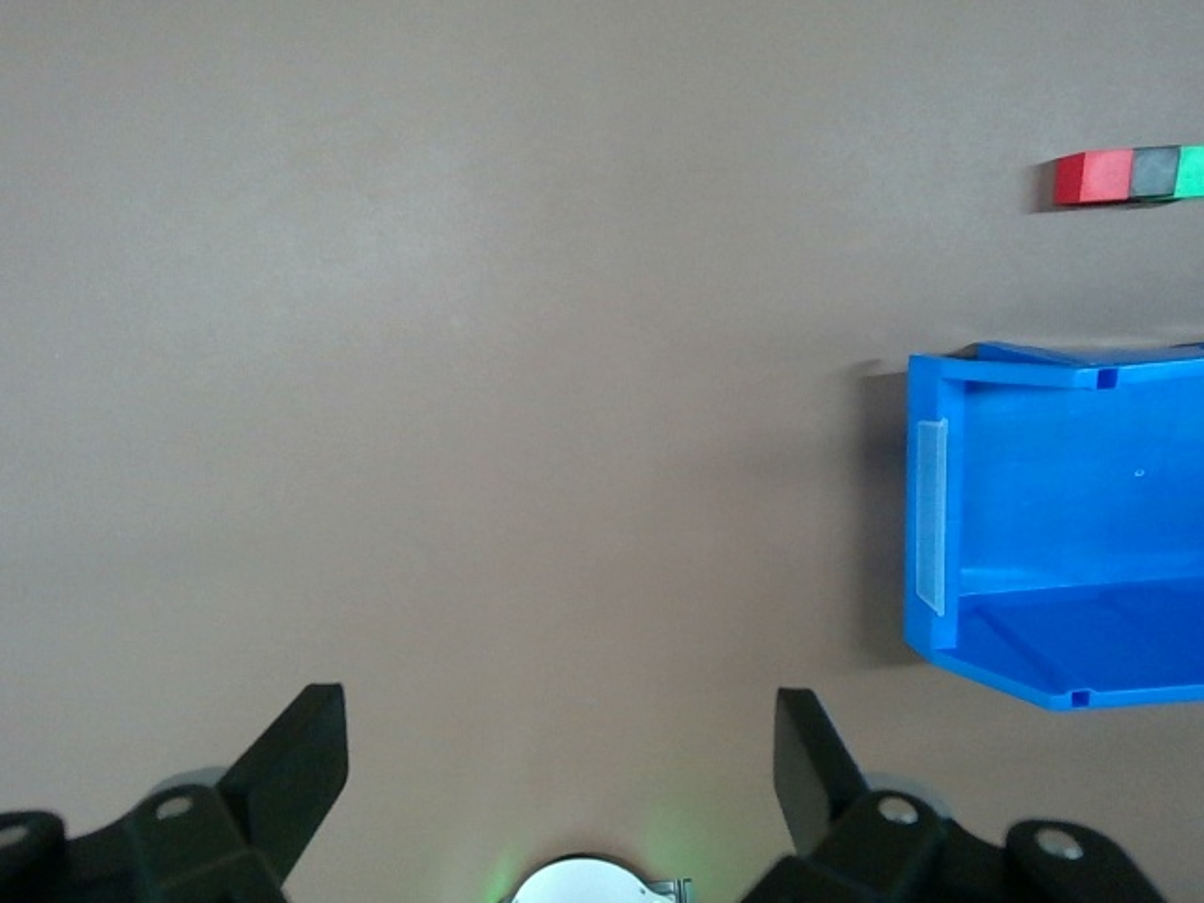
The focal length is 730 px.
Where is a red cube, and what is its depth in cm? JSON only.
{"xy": [1093, 177], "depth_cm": 52.4}
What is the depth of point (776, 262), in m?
0.57
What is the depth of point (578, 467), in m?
0.61
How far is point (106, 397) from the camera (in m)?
0.60
